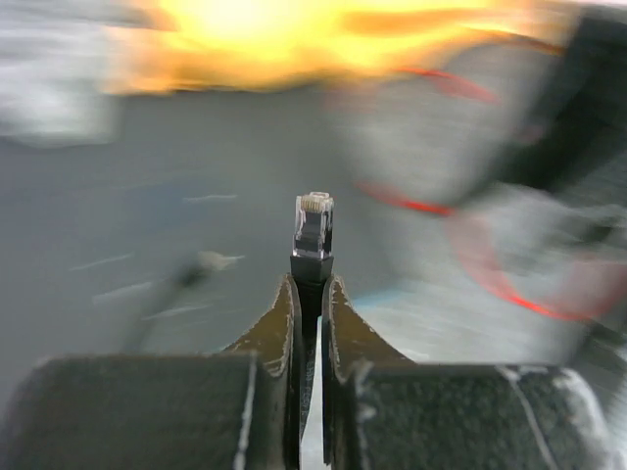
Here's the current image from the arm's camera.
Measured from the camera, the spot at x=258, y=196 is 0.40 m away.
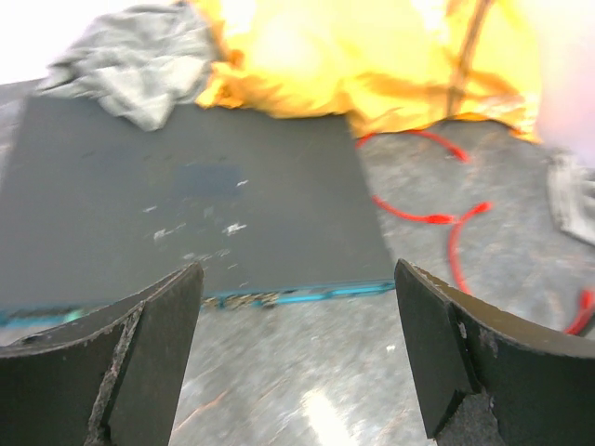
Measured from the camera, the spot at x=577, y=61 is 0.68 m away.
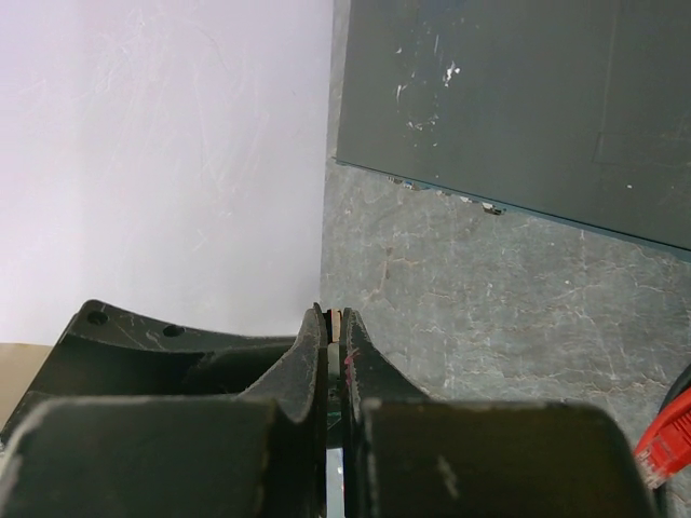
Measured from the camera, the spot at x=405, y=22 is 0.36 m away.
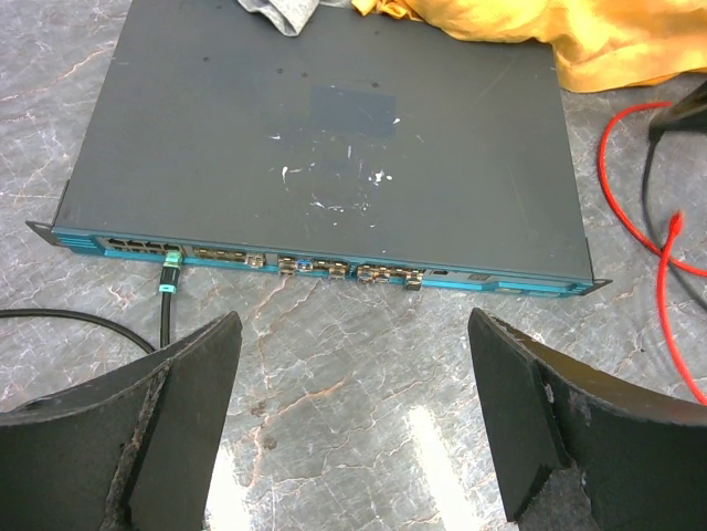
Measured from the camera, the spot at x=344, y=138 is 0.39 m away.
